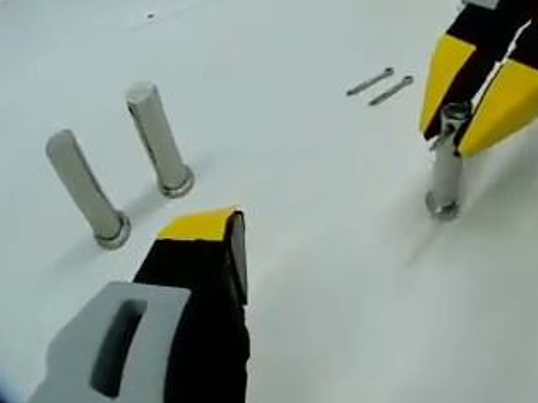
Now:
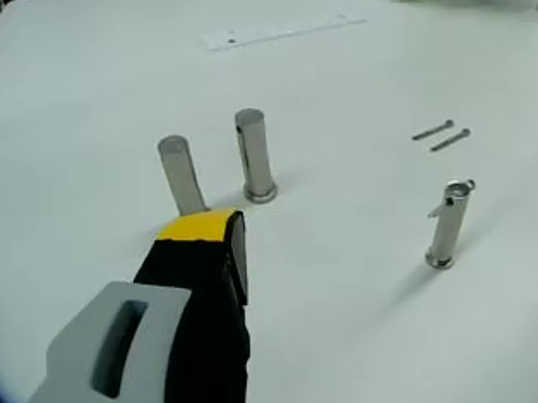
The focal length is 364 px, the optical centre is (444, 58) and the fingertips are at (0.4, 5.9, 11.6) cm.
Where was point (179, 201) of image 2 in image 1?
[82, 207]
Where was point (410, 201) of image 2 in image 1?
[353, 164]
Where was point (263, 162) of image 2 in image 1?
[169, 148]
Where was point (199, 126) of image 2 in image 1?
[113, 116]
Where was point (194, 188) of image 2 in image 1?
[94, 190]
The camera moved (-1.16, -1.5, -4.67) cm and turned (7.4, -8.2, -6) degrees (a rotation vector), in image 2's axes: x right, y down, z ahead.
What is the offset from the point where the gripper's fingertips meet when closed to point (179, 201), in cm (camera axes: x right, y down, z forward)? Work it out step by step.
Same point in image 1: (82, 207)
Lens distortion: too large to triangulate
Estimated depth ≈ 16.0 cm
Right of the camera ≈ -15.7 cm
Down from the camera ≈ 8.5 cm
From the fingertips = (right, down, depth) - fingertips = (-15.7, 8.5, 16.0) - (0.4, 5.9, 11.6) = (-16.1, 2.6, 4.4) cm
Is that point where the fingertips would close? no
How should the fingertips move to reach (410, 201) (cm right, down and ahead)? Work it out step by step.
Same point in image 1: (353, 164)
Lens distortion: too large to triangulate
Estimated depth ≈ 24.9 cm
Right of the camera ≈ -2.5 cm
Down from the camera ≈ 10.4 cm
From the fingertips = (right, down, depth) - fingertips = (-2.5, 10.4, 24.9) - (0.4, 5.9, 11.6) = (-2.9, 4.5, 13.3) cm
Is that point where the fingertips would close? no
